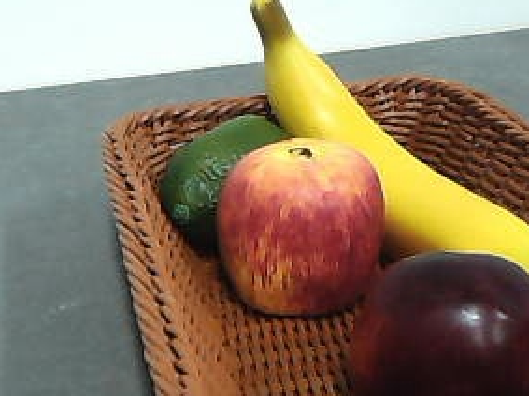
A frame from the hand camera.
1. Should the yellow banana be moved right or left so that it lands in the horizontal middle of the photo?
left
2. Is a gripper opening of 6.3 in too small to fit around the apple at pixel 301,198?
no
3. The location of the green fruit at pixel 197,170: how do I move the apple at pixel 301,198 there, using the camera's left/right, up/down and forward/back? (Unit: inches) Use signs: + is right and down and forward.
-1.5, -0.9, 2.5
